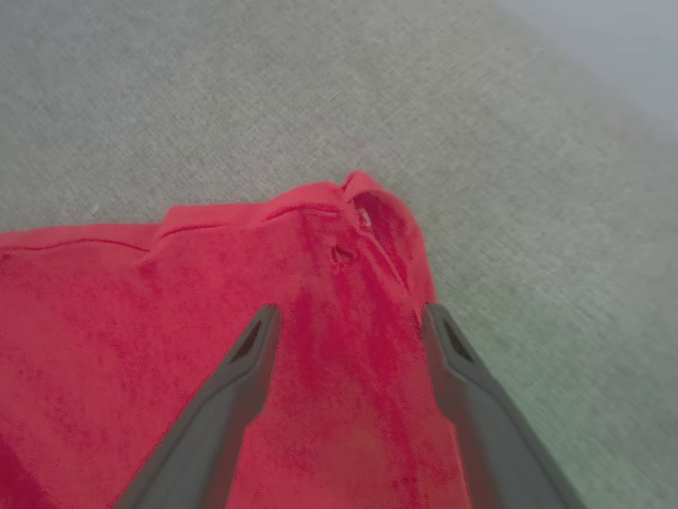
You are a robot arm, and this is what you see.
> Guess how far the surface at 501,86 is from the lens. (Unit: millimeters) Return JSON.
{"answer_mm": 157}
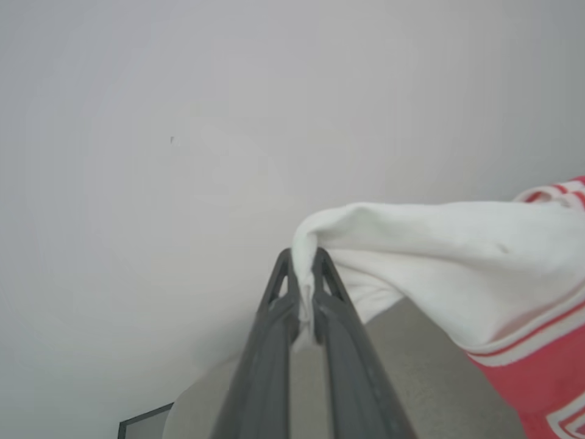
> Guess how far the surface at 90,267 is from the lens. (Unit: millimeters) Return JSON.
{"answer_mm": 453}
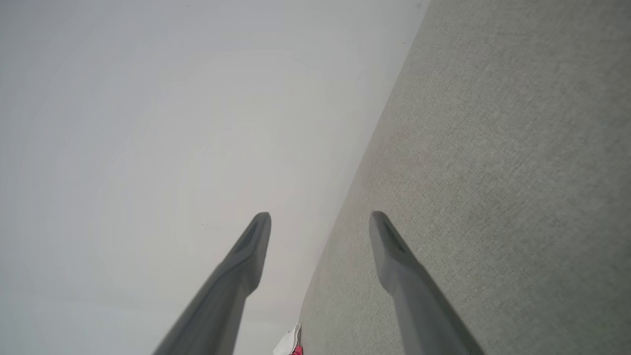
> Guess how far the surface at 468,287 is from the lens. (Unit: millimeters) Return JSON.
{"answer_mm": 157}
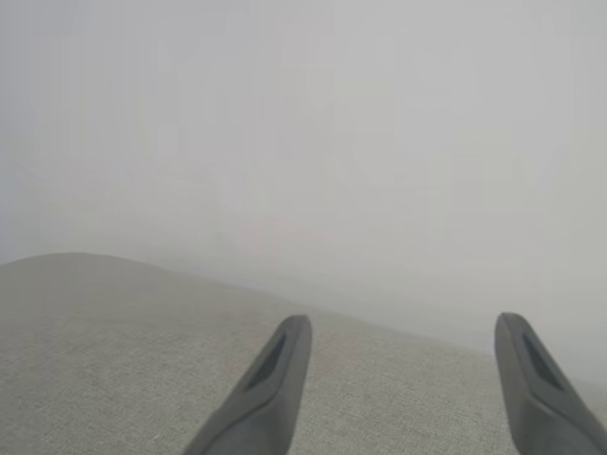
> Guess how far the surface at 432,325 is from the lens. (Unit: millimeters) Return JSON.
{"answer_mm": 527}
